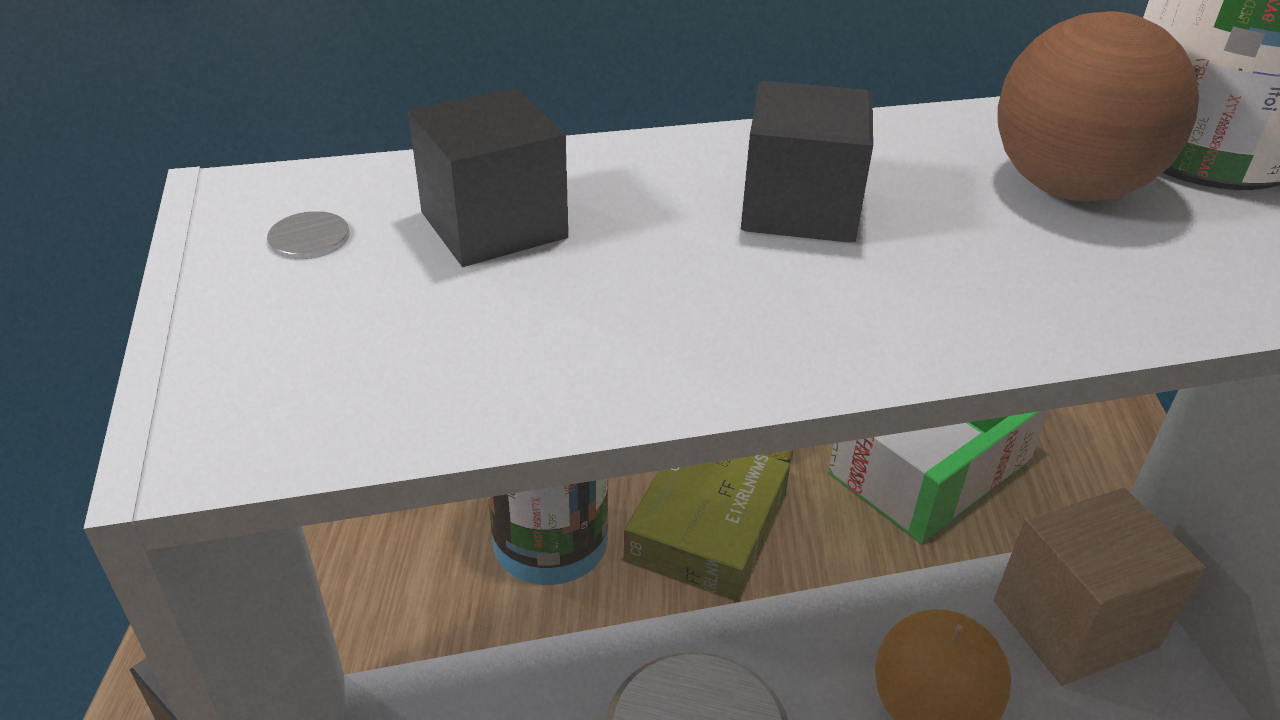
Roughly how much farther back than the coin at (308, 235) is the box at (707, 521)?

27.6 centimeters

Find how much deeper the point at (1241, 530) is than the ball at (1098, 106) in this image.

20.7 centimeters

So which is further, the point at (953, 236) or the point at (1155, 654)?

the point at (1155, 654)

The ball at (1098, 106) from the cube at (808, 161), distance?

8.4 centimeters

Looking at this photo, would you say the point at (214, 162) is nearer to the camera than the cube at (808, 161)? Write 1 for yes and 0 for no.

0

